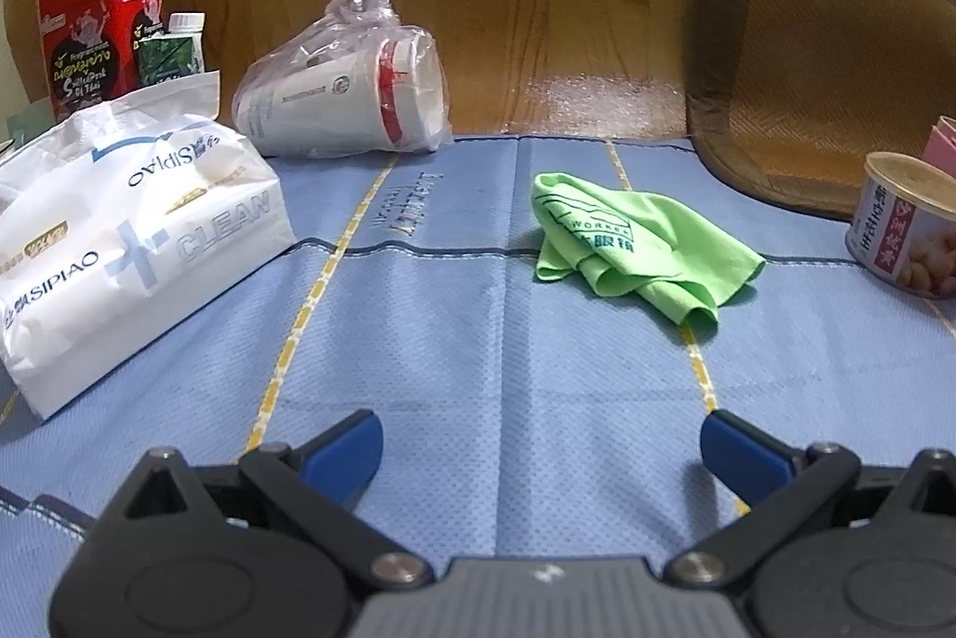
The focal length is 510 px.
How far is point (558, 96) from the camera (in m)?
0.406
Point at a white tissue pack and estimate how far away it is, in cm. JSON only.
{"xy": [126, 244], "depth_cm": 15.2}
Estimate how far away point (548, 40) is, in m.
0.396
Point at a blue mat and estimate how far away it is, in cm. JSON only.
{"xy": [468, 320], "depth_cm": 19.7}
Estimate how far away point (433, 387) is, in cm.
16.8
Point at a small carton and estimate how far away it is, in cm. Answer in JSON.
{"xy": [174, 56], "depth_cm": 25.0}
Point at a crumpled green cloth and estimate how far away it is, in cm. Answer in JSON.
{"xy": [632, 251], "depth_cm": 21.4}
